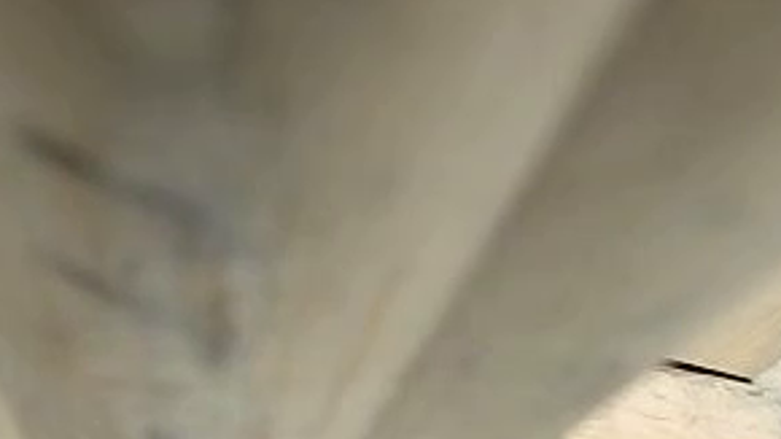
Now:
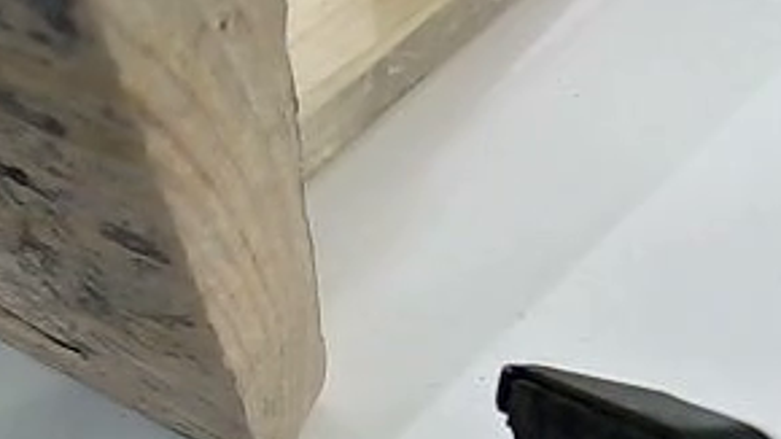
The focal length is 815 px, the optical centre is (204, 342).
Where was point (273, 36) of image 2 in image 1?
moved
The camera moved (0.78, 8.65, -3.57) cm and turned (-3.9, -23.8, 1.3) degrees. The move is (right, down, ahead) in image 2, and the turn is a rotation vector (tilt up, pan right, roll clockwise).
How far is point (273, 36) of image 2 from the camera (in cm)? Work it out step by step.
In image 1: it moved, so can't triangulate
Depth ≈ 7.8 cm
